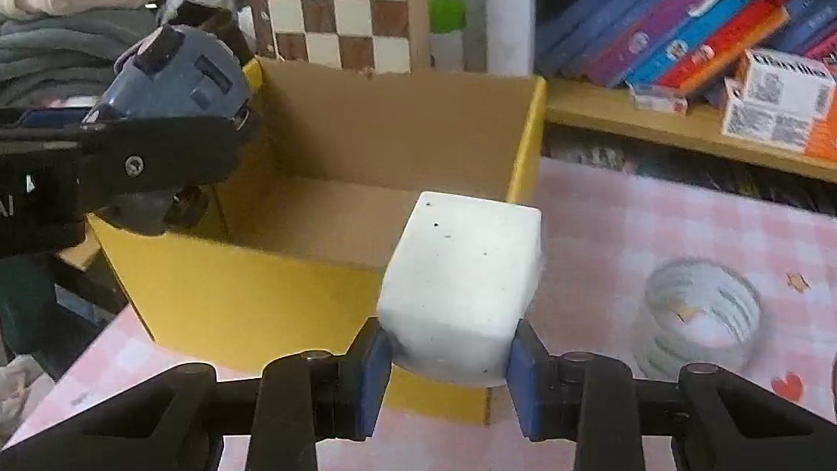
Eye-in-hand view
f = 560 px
Were the cardboard box at <280, 269> exchanged with an item placed at the very middle of the picture, in which direction, right or left, would the cardboard box at <280, 269> be carried?
Right

To bring the cardboard box at <280, 269> to the middle of the view, should the viewport pan left or right?
Left

